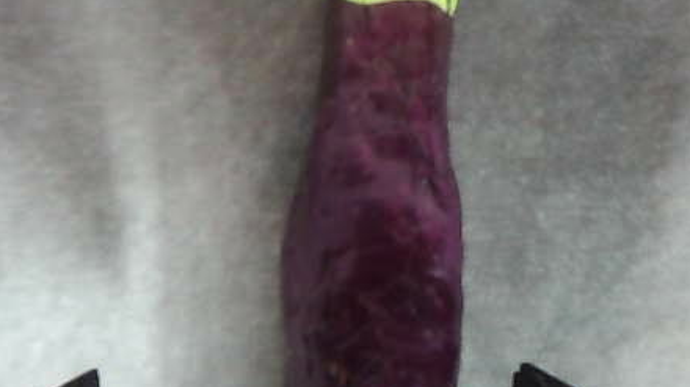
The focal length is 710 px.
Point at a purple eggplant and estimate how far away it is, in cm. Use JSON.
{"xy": [378, 340], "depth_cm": 12.2}
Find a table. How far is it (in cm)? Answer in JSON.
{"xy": [30, 184], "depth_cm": 15.2}
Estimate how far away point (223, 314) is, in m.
0.164
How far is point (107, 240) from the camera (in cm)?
15.7
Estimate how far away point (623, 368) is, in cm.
17.3
